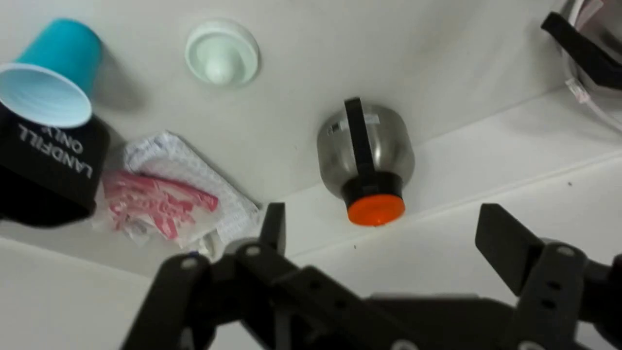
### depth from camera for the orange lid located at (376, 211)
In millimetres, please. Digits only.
554

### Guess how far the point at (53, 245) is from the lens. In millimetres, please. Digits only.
669

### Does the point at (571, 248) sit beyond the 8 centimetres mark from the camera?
Yep

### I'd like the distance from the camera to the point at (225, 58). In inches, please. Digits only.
19.0

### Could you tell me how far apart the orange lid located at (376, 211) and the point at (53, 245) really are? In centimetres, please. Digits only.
60.1

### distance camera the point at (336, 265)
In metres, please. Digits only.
0.681

